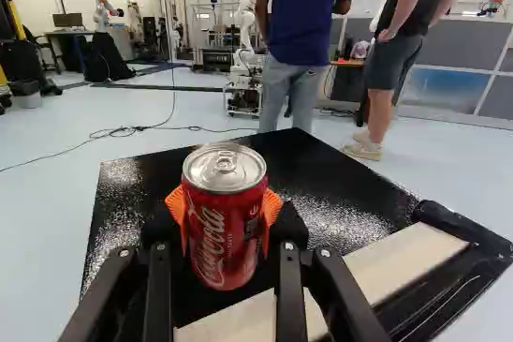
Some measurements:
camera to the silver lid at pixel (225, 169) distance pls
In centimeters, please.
That's 14.4 centimeters.
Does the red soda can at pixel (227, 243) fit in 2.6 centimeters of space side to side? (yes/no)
no
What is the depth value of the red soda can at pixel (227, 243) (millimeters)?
152 millimeters, roughly.
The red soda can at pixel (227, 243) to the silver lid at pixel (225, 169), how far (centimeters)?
About 5.1 centimeters, straight-line.
